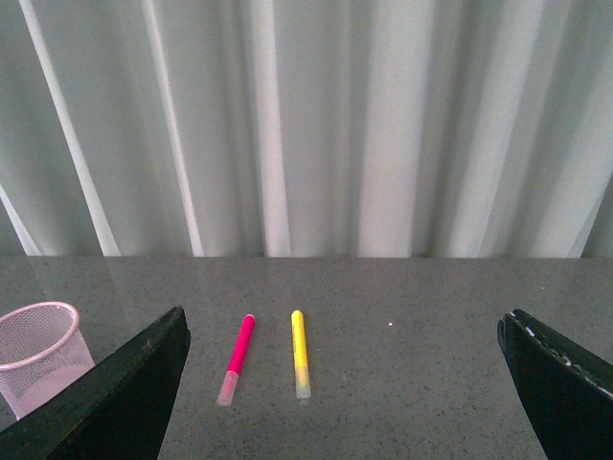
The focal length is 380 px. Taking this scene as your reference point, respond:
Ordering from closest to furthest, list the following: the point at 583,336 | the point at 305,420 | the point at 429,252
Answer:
the point at 305,420
the point at 583,336
the point at 429,252

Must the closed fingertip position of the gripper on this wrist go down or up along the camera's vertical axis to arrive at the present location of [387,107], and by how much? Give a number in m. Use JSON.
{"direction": "up", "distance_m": 0.201}

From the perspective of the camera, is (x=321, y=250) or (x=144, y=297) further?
(x=321, y=250)

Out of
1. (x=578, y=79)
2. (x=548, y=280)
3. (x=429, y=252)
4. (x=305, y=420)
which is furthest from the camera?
(x=429, y=252)

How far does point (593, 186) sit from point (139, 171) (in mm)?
721

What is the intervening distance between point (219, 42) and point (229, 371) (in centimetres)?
43.8

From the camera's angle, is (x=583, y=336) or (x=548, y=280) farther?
(x=548, y=280)

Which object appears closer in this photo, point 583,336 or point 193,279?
point 583,336

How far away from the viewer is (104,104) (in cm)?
56.2

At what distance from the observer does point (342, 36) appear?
1.692ft

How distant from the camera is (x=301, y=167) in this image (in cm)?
59.3

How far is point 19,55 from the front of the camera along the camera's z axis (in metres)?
0.537

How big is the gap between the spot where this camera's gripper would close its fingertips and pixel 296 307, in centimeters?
45.7

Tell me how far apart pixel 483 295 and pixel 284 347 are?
1.003ft

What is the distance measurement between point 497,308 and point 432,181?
0.222 m

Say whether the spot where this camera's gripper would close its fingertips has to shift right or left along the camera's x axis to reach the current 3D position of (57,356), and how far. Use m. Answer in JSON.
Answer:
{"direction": "left", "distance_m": 0.239}

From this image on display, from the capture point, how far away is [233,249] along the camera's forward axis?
70.7 cm

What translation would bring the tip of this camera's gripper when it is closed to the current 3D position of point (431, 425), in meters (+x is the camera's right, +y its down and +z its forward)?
(0.118, 0.170, 0.281)

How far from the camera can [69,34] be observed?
0.501 meters

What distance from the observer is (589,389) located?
0.232 ft

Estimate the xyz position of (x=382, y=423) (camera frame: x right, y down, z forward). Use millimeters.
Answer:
(77, 192, 386)

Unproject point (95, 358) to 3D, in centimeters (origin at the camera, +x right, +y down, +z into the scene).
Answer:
(-26.3, 15.4, 47.0)

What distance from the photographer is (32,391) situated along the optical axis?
0.345 metres

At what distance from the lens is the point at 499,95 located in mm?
517

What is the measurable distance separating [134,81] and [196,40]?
13.0cm

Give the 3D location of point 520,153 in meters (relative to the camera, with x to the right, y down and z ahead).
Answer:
(0.329, -0.125, 0.584)

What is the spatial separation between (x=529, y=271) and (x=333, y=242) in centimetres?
32.7
